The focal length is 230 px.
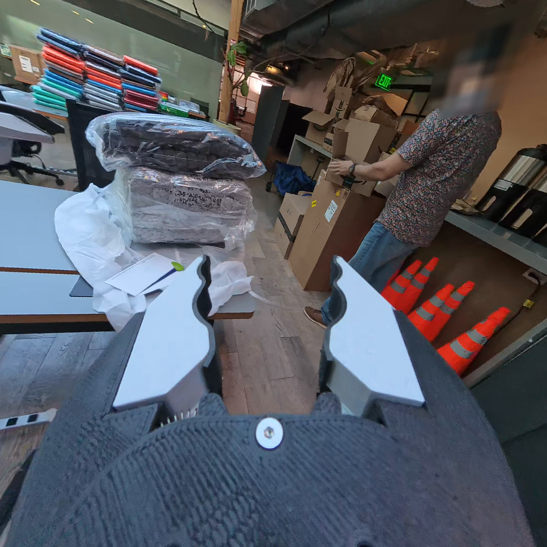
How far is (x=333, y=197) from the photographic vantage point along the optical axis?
187.8 centimetres

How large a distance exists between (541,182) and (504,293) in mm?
875

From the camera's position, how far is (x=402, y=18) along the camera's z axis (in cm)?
262.5

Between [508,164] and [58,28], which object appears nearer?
[508,164]

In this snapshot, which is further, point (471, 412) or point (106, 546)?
point (471, 412)

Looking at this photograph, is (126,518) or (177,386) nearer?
(126,518)

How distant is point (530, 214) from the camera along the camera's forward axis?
172.3 centimetres

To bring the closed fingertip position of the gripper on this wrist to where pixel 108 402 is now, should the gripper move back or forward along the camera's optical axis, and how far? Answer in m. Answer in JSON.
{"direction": "back", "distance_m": 0.093}

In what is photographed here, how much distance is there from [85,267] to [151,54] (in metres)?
6.628

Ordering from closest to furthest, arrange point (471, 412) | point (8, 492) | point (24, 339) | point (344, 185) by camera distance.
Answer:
1. point (471, 412)
2. point (8, 492)
3. point (24, 339)
4. point (344, 185)

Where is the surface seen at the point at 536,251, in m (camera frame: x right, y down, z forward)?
(1.581, -0.131, 1.380)

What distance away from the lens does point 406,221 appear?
4.571ft

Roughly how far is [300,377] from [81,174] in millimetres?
1658

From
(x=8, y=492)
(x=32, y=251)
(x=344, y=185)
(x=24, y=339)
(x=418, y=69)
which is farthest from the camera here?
(x=418, y=69)

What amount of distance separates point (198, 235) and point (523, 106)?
3.076 metres

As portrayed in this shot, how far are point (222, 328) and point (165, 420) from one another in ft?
5.316

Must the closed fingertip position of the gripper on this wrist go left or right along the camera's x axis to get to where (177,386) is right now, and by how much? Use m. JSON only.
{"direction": "left", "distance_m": 0.025}

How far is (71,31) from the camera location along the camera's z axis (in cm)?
446.2

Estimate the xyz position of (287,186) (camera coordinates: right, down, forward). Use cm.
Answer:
(22.9, -144.6, 379.9)

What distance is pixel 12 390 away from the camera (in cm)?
101.5

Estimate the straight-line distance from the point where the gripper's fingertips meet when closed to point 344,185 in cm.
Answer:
179.9

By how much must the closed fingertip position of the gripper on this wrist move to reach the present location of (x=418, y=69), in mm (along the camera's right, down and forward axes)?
(2738, -3855, 4190)

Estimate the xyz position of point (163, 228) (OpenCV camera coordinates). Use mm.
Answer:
(-393, -159, 817)

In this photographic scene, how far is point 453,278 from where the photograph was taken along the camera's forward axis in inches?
75.90

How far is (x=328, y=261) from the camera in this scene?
208.7 centimetres

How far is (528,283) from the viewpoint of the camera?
4.936 ft

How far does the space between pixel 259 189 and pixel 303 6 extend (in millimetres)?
2562
